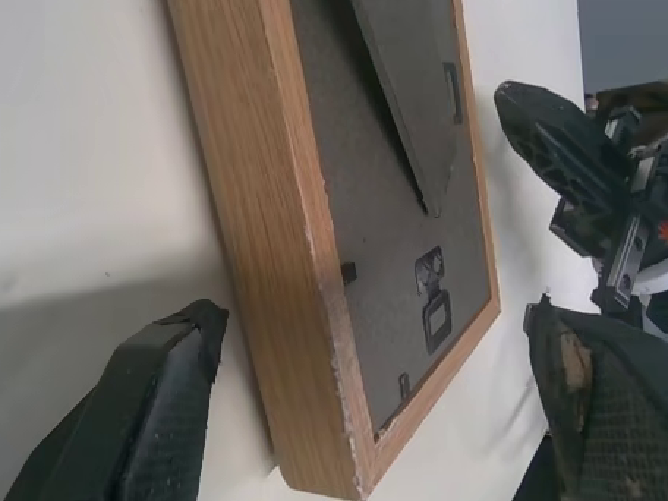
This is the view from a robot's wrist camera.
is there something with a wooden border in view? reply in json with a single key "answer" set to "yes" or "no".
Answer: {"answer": "yes"}
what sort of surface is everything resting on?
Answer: a plain, pale surface
Please identify which of the spot at pixel (x=573, y=161) and the spot at pixel (x=308, y=208) is nearest the camera.
Answer: the spot at pixel (x=308, y=208)
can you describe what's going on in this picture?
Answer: a wooden picture frame is lying face down on a pale surface, with its dark grey backing and metal hanging hardware showing. dark, ridged gripper fingers reach in from the lower left and lower right, and some more black mechanical parts are visible on the right.
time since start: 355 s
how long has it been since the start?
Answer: 355 s
what depth is the point seen at (x=394, y=37) at
Answer: 5.0 inches
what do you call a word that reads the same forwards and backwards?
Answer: a palindrome
how far is the spot at pixel (x=418, y=257) from the point seen at (x=394, y=37) in real life
Answer: 2.1 inches
